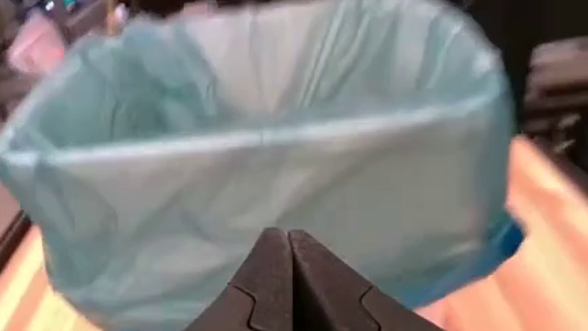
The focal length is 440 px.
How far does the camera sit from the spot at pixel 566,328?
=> Somewhere near 0.396 metres.
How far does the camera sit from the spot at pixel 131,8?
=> Somewhere near 0.955 metres.
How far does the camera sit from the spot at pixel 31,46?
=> Somewhere near 2.454 metres.
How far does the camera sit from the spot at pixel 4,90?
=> Somewhere near 2.501 metres.
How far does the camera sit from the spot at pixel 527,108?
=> Somewhere near 0.687 metres.
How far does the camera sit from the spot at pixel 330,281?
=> Somewhere near 0.077 metres.
